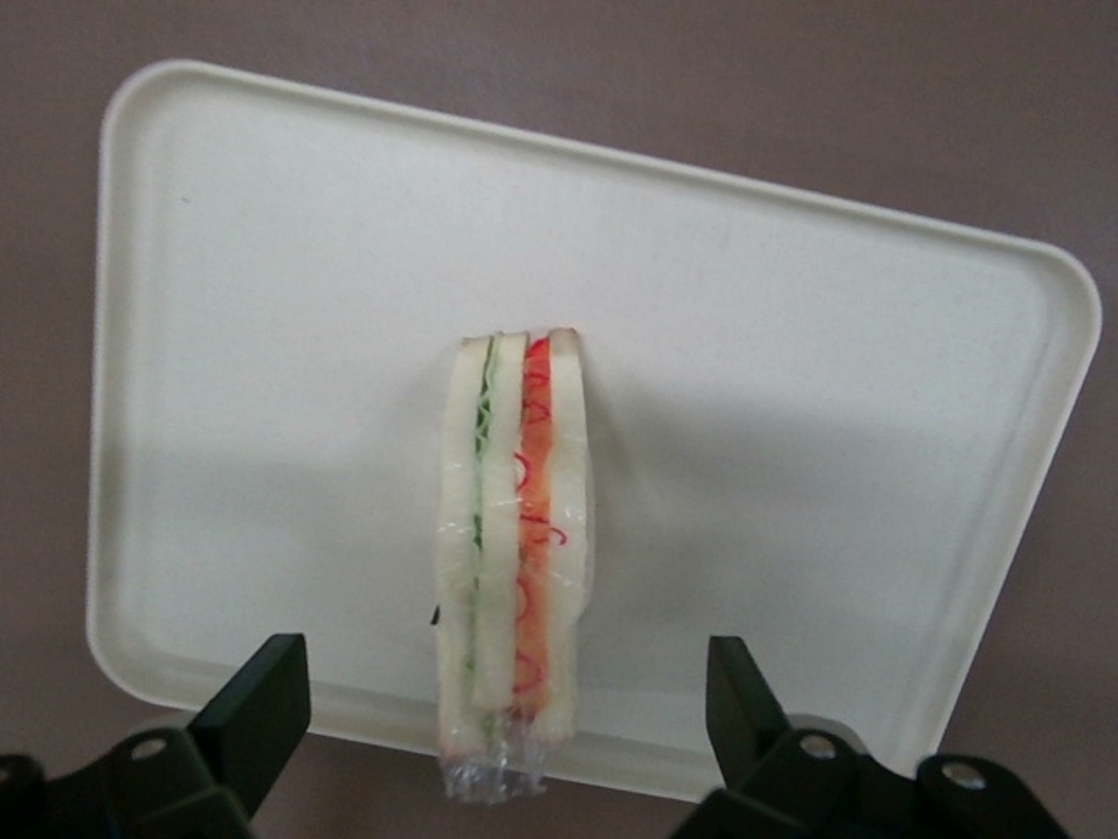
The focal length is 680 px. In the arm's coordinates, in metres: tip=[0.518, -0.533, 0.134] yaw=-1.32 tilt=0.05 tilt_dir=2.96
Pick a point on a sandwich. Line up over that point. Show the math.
Sandwich: at (516, 577)
Where the gripper would land: (525, 569)
Error right in the image ~ -0.003 m
Error up in the image ~ -0.002 m
Image right, in the arm's axes = (cos(yaw), sin(yaw)) = (cos(-1.32), sin(-1.32)) = (0.248, -0.969)
Image up, in the arm's axes = (-sin(yaw), cos(yaw)) = (0.969, 0.248)
Move = error right * image right + error up * image up = -0.003 * (0.248, -0.969) + (-0.002) * (0.969, 0.248) = (-0.003, 0.002) m
Target = tip + move = (0.518, -0.533) + (-0.003, 0.002) = (0.515, -0.531) m
Length of the move = sqrt((-0.003)**2 + 0.002**2) = 0.004 m
Lined up to begin with (within 0.02 m)? 0.004 < 0.02, so yes
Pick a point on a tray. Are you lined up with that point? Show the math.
Tray: at (839, 383)
Where the gripper would land: (525, 569)
Error right in the image ~ 0.122 m
Error up in the image ~ 0.044 m
Image right, in the arm's axes = (cos(yaw), sin(yaw)) = (cos(-1.32), sin(-1.32)) = (0.248, -0.969)
Image up, in the arm's axes = (-sin(yaw), cos(yaw)) = (0.969, 0.248)
Move = error right * image right + error up * image up = 0.122 * (0.248, -0.969) + 0.044 * (0.969, 0.248) = (0.073, -0.107) m
Target = tip + move = (0.518, -0.533) + (0.073, -0.107) = (0.591, -0.640) m
Length of the move = sqrt(0.073**2 + (-0.107)**2) = 0.130 m
Lined up (within 0.02 m)? 0.130 >= 0.02, so no
